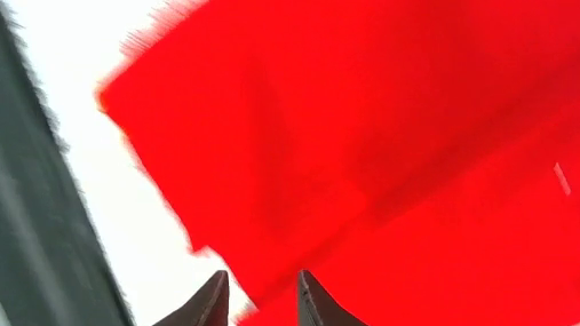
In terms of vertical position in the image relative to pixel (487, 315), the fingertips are further up.
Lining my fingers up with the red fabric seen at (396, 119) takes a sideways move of 59 millimeters to the right.
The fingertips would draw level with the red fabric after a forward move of 81 millimeters.
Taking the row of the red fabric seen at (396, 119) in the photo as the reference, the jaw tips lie below it.
